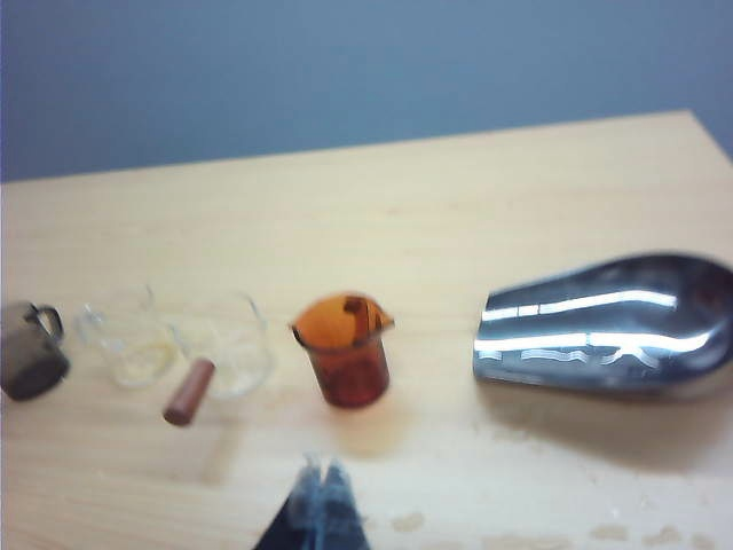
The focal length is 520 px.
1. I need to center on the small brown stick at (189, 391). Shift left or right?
left
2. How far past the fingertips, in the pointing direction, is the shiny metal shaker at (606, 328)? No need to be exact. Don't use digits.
twenty-two centimetres
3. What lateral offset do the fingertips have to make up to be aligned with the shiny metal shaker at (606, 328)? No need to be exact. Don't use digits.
right by sixteen centimetres
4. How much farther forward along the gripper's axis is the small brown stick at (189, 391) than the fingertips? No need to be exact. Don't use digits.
eighteen centimetres
